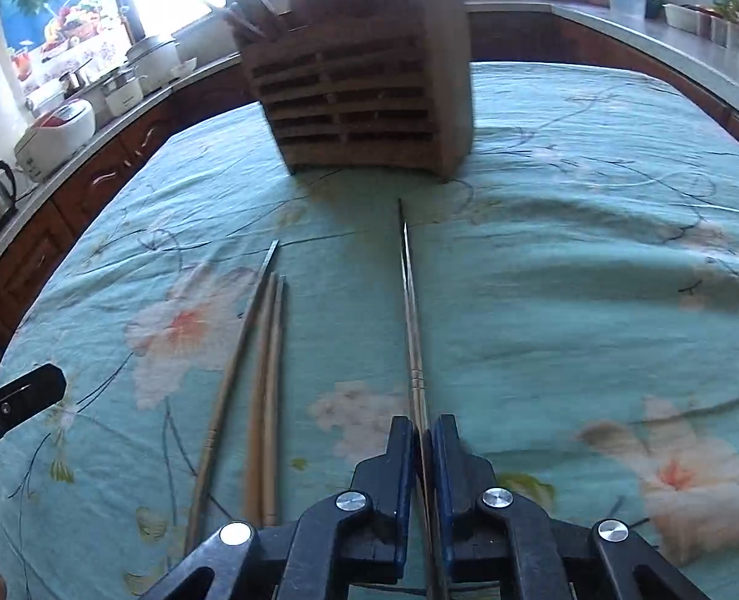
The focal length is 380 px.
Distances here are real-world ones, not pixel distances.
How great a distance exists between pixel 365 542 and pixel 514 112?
0.314m

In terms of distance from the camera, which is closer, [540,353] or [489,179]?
[540,353]

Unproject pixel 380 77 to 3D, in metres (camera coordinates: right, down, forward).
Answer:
(0.002, -0.124, 0.184)

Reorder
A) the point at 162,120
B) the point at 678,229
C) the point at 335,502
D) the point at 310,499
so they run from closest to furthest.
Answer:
the point at 335,502
the point at 310,499
the point at 678,229
the point at 162,120

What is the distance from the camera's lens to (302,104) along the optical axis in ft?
0.732

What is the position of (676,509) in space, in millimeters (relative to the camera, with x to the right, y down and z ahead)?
(90, 62, 71)

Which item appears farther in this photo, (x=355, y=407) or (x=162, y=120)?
(x=162, y=120)

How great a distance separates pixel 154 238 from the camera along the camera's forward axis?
0.274 meters

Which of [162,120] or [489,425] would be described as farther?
[162,120]

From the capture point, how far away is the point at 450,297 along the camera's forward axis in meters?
0.152

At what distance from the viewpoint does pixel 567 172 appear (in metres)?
0.195

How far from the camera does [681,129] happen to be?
0.216 meters

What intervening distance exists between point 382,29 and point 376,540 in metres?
0.213

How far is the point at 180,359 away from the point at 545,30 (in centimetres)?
119.3

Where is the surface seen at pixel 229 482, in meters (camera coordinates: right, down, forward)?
(-0.054, 0.065, 0.121)

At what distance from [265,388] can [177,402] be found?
5.0 centimetres

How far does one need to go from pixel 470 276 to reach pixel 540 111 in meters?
0.209

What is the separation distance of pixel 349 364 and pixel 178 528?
9.6 cm

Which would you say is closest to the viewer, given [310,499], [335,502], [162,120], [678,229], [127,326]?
[335,502]

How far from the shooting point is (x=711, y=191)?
157mm

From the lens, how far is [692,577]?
0.179ft

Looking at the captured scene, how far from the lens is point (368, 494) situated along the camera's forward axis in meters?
0.077

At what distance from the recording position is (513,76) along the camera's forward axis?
1.124 ft
